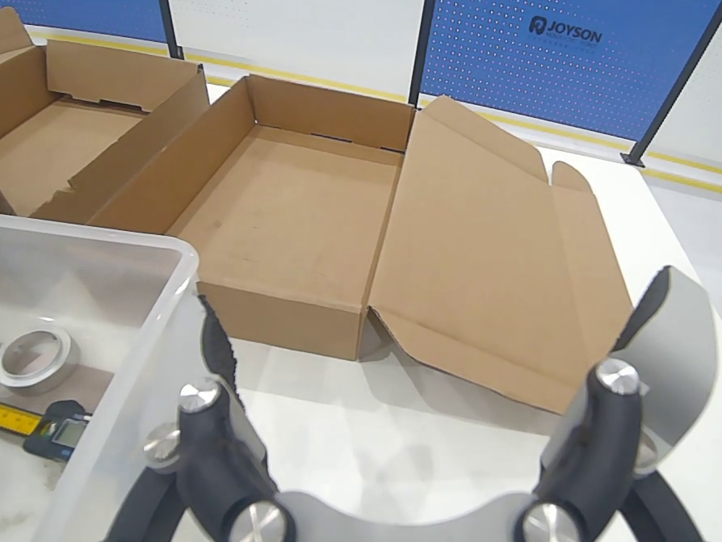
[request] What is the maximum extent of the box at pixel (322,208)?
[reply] 48.2 centimeters
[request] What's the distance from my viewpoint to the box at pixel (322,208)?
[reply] 41.6 centimeters
